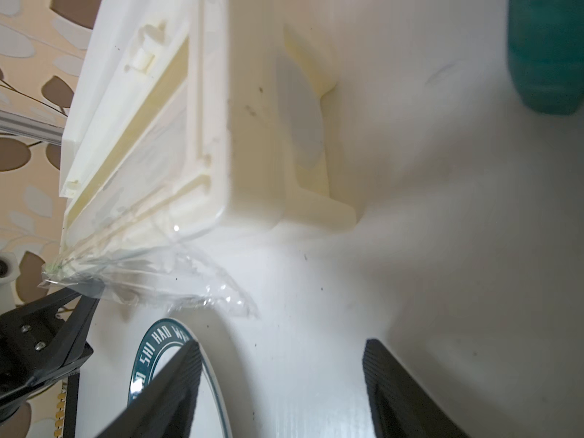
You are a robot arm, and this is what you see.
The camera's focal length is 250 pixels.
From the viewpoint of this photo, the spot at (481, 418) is 8.6 cm away.
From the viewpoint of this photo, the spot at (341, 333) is 11.9 cm away.
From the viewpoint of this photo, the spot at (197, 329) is 19.4 cm away.
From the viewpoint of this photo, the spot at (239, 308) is 16.4 cm away.
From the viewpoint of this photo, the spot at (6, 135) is 52.6 cm away.
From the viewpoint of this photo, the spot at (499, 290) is 8.6 cm away.
